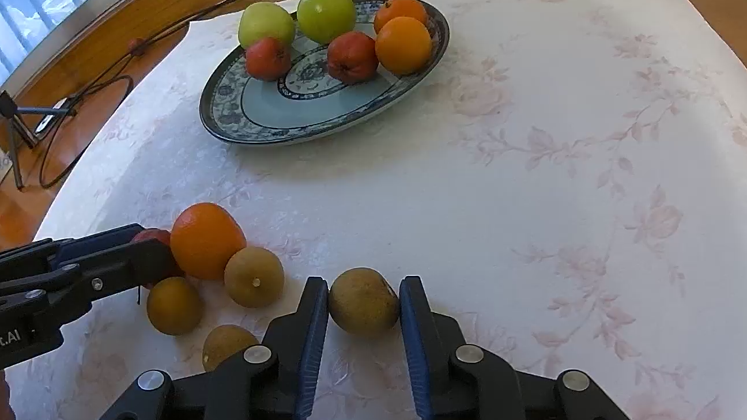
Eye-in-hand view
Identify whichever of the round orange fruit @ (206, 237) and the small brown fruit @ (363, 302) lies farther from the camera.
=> The round orange fruit.
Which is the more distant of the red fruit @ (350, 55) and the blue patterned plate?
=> The blue patterned plate.
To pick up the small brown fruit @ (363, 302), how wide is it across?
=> 22 mm.
